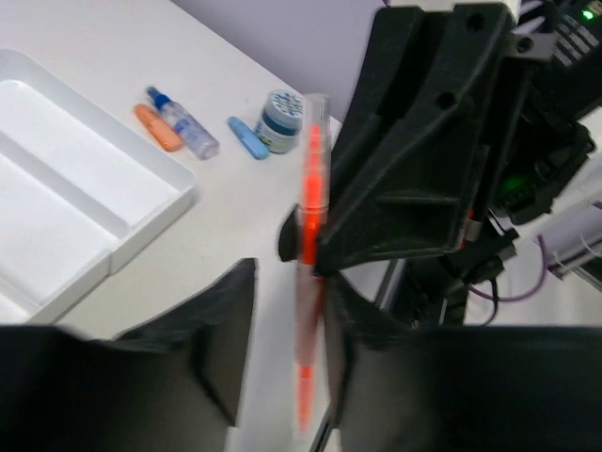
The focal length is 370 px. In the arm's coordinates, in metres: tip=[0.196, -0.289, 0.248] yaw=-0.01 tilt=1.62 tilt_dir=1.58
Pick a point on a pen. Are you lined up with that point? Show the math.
Pen: pixel (313, 179)
Spot straight below the gripper: (286, 270)
Offset right in the image ~ -0.008 m (measured in the arm's xy plane; from this camera angle, the point appears right of the landing spot)
Offset up in the image ~ 0.006 m
Image right, in the arm's axes = (cos(yaw), sin(yaw)) = (cos(-0.01), sin(-0.01)) = (1.000, -0.010)
Image up, in the arm's axes = (-sin(yaw), cos(yaw)) = (0.010, 1.000)
Move = offset right * image right + offset up * image up = -0.008 * (1.000, -0.010) + 0.006 * (0.010, 1.000) = (-0.008, 0.006) m
Goal = tip + move = (0.196, -0.289) + (-0.008, 0.006) = (0.188, -0.283) m
Distance to move = sqrt((-0.008)**2 + 0.006**2) = 0.010 m
Lined up (within 0.02 m)? 0.010 < 0.02, so yes
